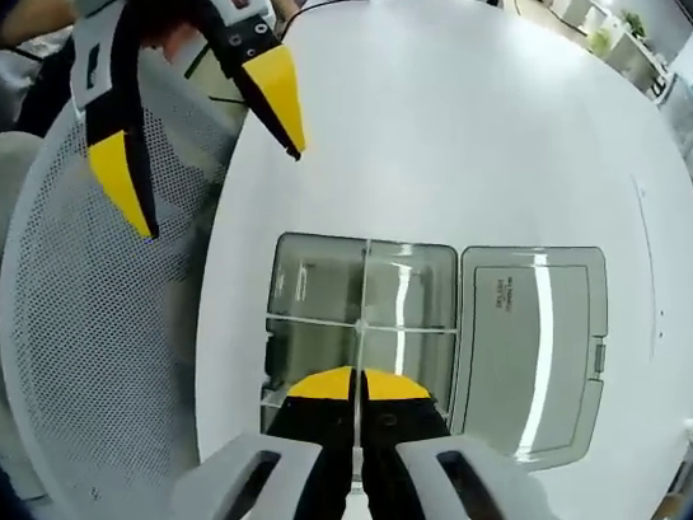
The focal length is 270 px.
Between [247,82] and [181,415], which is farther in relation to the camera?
[181,415]

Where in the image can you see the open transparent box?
(300, 321)

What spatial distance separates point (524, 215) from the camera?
21.8 centimetres

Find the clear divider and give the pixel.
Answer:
[360,321]

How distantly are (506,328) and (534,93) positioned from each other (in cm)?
34.8

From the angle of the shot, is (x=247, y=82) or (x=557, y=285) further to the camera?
(x=557, y=285)

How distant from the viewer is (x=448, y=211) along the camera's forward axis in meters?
0.220

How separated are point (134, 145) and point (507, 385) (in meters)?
0.247

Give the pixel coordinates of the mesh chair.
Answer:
(97, 359)

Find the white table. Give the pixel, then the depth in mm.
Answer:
(455,131), 241 mm

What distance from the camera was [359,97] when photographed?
0.253 meters

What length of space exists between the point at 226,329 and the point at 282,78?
0.190 meters

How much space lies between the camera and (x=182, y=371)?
20.8 cm

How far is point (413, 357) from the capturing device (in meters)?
0.186

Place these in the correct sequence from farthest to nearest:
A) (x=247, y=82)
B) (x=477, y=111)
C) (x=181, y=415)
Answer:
(x=477, y=111), (x=181, y=415), (x=247, y=82)

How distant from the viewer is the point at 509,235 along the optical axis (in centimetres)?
21.3

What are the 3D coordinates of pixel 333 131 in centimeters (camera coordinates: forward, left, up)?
(24.2, 1.3, 12.6)

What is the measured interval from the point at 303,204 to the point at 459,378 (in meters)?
0.183

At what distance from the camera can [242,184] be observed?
231mm

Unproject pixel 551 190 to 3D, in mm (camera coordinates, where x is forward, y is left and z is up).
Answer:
(224, -224, 74)

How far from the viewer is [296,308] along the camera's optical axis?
0.200m
